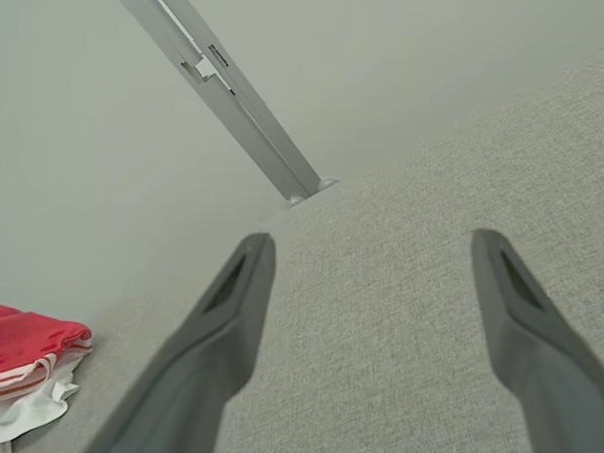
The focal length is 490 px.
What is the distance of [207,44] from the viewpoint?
2.319ft

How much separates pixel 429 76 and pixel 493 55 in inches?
3.73

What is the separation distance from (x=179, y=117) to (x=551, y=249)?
2.115ft

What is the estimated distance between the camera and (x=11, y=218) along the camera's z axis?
92.9cm

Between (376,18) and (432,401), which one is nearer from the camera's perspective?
(432,401)

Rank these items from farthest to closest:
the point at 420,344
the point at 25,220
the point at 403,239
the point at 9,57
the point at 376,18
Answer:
the point at 25,220, the point at 9,57, the point at 376,18, the point at 403,239, the point at 420,344

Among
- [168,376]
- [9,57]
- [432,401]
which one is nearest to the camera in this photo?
[168,376]

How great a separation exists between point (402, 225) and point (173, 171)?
0.576m

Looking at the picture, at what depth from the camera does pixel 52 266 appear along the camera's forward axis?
3.237 feet

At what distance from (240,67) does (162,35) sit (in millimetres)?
114

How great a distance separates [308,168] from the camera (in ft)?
2.680

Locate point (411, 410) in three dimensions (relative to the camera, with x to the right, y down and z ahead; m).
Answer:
(0.052, 0.087, 0.234)

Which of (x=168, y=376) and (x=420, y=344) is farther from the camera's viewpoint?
(x=420, y=344)

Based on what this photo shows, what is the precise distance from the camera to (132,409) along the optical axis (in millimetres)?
71

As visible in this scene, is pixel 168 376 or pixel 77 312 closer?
pixel 168 376

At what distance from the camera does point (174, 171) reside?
0.838 m

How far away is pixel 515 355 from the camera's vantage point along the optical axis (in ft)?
0.262

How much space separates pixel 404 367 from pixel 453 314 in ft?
0.125

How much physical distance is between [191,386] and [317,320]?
0.251 m

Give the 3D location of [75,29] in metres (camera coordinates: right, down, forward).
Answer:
(-0.316, -0.277, 0.712)

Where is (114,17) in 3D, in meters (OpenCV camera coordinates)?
(-0.258, -0.290, 0.699)

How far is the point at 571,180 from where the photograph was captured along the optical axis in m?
0.276

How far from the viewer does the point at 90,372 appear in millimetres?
474
